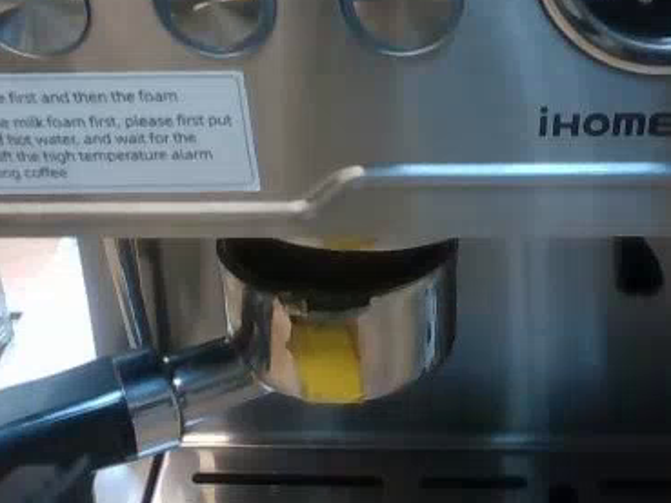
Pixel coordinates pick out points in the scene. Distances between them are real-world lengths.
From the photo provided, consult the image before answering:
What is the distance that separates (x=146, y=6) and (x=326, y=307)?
0.09 metres

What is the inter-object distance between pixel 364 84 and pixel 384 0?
0.02m

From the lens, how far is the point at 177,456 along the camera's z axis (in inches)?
15.69

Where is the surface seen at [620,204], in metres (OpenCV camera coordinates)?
(0.052, -0.009, 0.201)

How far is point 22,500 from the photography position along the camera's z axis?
10.0cm

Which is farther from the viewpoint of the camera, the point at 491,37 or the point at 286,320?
the point at 286,320

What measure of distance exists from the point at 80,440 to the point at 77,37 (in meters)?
0.11

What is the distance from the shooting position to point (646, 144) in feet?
0.64

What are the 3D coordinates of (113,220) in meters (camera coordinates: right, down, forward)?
(-0.042, -0.006, 0.212)

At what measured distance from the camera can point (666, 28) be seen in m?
0.18

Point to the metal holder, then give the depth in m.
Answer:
(339, 333), 0.251 m

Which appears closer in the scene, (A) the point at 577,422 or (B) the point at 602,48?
(B) the point at 602,48

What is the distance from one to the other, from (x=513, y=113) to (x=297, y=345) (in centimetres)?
8.8

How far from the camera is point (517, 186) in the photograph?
0.658 feet

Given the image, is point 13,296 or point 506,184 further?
point 13,296

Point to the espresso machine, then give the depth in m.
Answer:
(520,177), 0.199 m

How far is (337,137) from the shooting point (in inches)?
7.80

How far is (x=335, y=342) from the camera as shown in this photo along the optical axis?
0.830 ft

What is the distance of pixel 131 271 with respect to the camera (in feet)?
1.19
